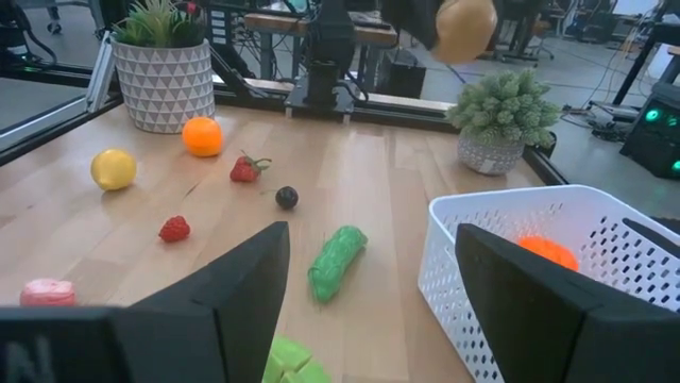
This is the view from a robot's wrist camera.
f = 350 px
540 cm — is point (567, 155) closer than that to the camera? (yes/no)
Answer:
yes
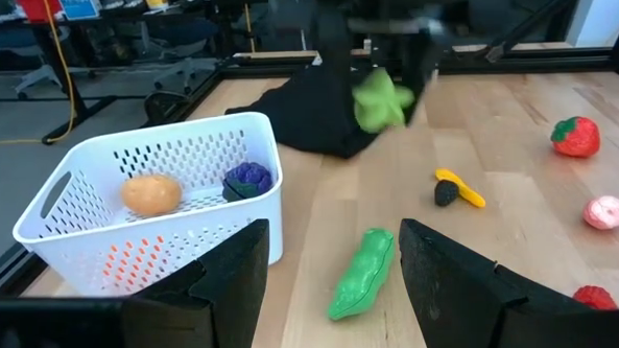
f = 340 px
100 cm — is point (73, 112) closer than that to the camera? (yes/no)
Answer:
no
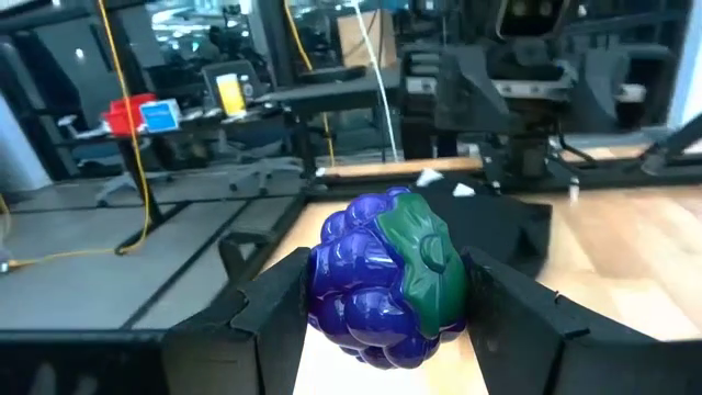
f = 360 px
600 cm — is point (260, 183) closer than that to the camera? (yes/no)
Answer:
yes
